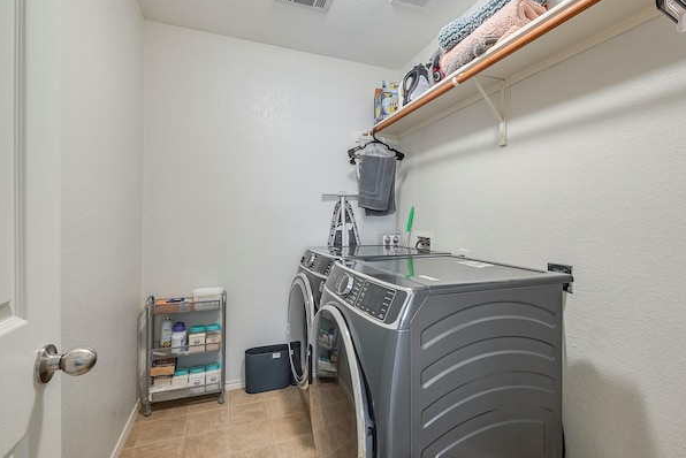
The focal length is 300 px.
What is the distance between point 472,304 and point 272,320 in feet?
5.76

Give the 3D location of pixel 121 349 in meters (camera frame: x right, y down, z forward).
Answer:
(-1.22, 0.67, 1.63)

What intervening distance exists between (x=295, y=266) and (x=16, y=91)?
1.97 m

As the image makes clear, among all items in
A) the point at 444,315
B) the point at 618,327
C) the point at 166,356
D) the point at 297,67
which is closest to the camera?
the point at 444,315

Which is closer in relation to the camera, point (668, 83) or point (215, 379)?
point (668, 83)

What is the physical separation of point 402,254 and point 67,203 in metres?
1.52

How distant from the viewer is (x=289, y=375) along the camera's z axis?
220cm

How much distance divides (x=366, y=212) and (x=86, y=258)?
1828 millimetres

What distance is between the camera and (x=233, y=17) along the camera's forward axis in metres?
2.00

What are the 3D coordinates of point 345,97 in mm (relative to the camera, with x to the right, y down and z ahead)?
(26, -1105, 2507)

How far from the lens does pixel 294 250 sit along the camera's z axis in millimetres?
2369

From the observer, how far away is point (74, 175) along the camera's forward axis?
1.11 metres

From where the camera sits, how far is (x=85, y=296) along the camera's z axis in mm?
1192

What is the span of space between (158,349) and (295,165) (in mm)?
1588

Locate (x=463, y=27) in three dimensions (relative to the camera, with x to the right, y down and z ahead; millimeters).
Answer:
(579, -968, 1431)

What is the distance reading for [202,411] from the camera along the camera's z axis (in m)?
1.94

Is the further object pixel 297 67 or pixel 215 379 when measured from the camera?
pixel 297 67

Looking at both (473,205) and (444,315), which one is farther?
(473,205)

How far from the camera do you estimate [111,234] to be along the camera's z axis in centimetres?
146

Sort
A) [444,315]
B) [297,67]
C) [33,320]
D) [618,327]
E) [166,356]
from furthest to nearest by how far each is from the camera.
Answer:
[297,67]
[166,356]
[618,327]
[444,315]
[33,320]

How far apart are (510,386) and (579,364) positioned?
0.44m

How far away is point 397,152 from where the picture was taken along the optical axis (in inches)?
94.5

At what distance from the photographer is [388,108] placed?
2228 millimetres
